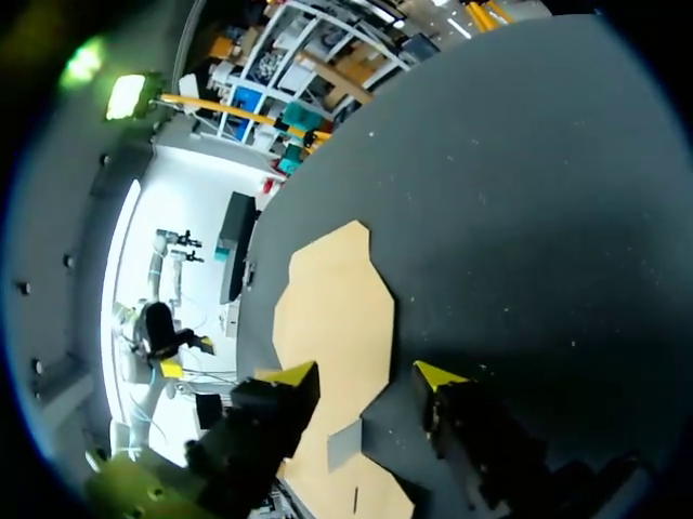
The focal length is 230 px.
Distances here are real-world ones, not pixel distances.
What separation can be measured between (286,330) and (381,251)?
0.215m

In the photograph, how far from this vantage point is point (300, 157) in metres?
2.478

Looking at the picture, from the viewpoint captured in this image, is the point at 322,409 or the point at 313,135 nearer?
the point at 322,409

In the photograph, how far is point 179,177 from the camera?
7.579 ft

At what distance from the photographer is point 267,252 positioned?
0.514 meters

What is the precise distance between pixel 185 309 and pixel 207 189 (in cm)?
176.5

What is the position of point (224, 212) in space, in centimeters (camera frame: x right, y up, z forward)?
(-202.4, 96.1, 279.3)

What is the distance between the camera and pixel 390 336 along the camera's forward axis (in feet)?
0.529

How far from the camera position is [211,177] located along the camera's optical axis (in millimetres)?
2655

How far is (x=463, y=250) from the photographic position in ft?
0.424

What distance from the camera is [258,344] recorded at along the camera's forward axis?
0.458 m

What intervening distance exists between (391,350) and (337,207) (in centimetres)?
18.7

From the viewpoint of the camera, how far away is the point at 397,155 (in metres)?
0.196

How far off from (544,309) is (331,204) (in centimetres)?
26.2

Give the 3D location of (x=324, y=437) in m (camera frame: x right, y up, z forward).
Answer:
(-0.042, -0.177, 0.204)

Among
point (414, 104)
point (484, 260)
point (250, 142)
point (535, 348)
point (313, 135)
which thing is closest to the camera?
point (535, 348)

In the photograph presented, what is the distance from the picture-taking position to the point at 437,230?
0.484ft

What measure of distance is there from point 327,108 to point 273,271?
2792 mm

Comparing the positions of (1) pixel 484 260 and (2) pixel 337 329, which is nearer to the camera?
(1) pixel 484 260

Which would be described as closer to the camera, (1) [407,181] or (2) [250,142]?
(1) [407,181]

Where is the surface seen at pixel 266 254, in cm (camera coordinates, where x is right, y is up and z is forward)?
(-23.2, 5.6, 51.6)

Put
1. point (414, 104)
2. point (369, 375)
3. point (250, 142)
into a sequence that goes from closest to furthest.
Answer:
point (369, 375)
point (414, 104)
point (250, 142)

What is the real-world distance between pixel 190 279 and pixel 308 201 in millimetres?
3019
